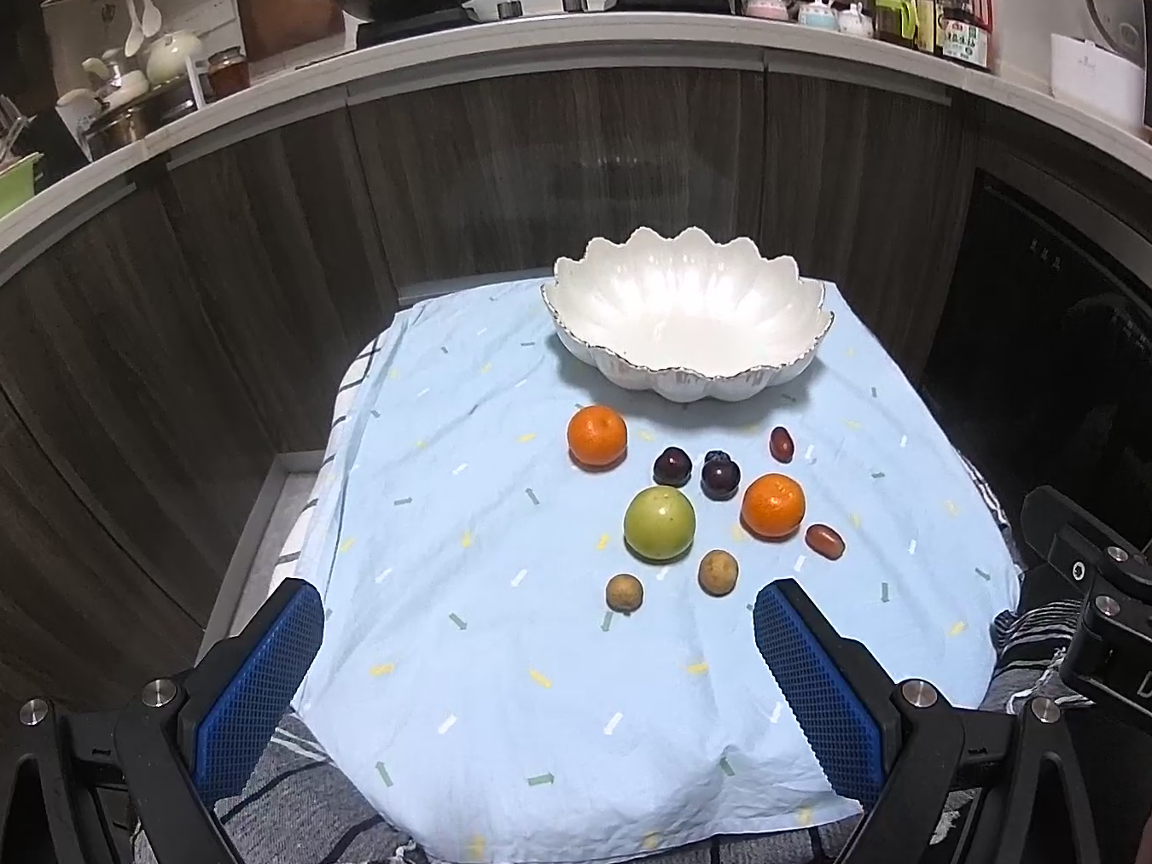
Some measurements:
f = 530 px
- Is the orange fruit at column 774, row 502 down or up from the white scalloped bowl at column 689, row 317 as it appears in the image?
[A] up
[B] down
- B
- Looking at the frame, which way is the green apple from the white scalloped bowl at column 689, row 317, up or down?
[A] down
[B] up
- A
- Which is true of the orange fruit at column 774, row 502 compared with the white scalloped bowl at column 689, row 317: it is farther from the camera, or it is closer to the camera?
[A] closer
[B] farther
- A
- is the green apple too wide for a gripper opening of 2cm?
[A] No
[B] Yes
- B
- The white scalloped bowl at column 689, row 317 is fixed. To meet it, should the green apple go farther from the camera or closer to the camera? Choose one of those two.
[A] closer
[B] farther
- B
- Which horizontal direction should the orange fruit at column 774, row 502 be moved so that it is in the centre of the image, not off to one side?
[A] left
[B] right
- A
